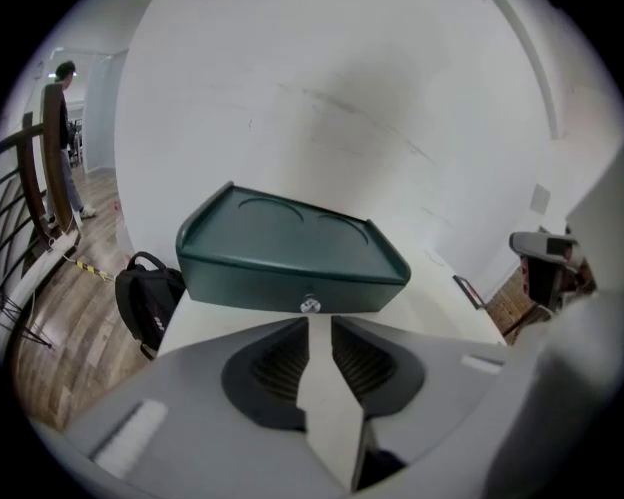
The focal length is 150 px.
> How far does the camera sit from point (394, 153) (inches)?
13.8 inches.
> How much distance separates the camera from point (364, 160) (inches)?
14.3 inches.
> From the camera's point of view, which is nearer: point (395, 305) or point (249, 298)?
Point (249, 298).
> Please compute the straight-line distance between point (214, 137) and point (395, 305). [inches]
21.9 inches.
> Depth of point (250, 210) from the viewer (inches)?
6.6 inches.
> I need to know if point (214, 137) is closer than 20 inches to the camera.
Yes.
